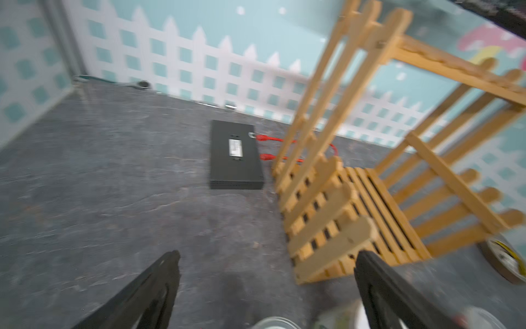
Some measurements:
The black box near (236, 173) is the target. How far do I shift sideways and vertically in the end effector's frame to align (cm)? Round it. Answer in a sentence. Go 5 cm left and 8 cm down.
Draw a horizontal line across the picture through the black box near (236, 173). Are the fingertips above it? No.
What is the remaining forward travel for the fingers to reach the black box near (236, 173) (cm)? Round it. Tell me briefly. Estimated 23 cm.
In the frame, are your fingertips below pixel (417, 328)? No.
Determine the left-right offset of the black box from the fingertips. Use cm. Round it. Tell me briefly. 5 cm left, roughly.
